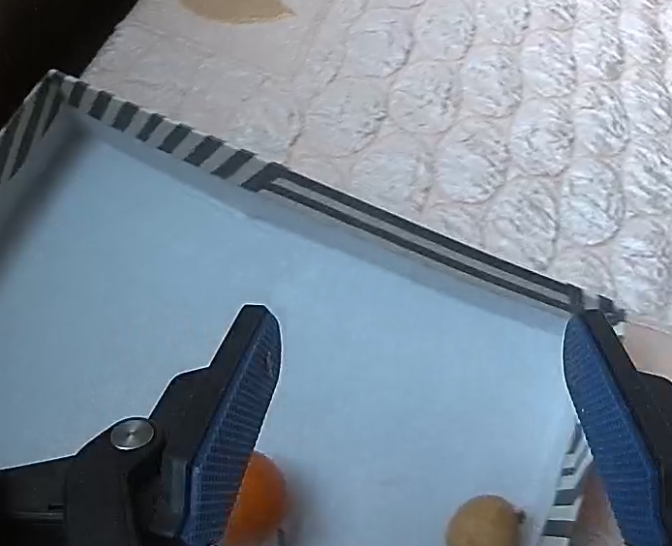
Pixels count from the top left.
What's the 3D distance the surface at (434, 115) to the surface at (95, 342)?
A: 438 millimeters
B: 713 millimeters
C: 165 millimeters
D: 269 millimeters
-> C: 165 millimeters
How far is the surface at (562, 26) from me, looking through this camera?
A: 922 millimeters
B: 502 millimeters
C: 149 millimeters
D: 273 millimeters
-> D: 273 millimeters
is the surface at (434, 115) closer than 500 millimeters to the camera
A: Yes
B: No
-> A: Yes
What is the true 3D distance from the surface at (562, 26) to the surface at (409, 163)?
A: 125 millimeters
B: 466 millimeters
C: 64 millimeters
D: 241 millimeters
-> A: 125 millimeters
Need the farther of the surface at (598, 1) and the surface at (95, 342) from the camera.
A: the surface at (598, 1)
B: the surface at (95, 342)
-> A: the surface at (598, 1)
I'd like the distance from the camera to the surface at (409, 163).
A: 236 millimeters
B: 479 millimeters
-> A: 236 millimeters
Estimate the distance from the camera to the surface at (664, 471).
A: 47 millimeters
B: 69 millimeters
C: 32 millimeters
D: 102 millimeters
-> B: 69 millimeters
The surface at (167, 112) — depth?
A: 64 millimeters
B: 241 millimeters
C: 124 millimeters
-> B: 241 millimeters
